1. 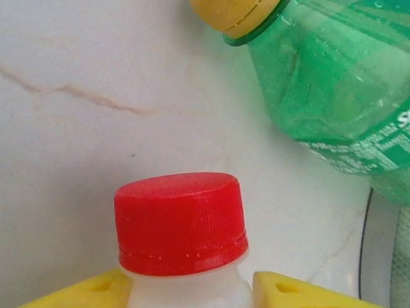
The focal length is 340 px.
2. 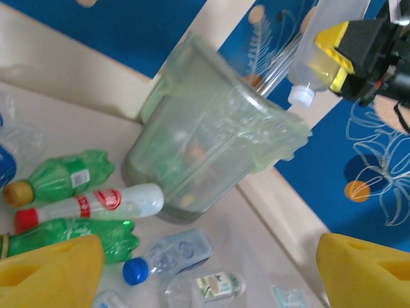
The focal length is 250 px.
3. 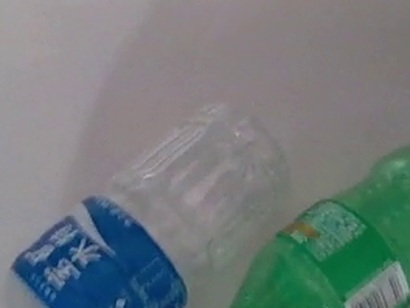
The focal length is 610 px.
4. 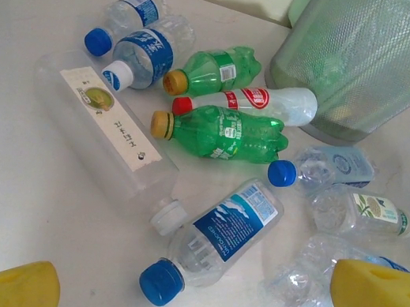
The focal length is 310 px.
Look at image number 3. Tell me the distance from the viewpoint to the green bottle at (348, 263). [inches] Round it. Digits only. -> 10
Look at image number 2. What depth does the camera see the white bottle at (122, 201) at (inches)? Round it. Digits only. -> 15
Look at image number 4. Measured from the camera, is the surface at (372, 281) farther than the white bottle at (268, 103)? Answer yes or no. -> no
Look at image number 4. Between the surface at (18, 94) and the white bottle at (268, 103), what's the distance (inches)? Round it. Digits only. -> 12
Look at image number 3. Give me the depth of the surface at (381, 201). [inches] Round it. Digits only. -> 10
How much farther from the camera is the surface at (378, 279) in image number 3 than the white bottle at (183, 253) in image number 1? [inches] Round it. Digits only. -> 7
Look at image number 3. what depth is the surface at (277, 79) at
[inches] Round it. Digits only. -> 14
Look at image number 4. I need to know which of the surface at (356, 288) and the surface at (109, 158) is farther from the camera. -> surface at (109, 158)
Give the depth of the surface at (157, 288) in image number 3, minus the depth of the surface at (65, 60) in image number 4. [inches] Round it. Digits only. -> -2
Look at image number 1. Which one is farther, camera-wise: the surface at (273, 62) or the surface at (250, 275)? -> surface at (250, 275)
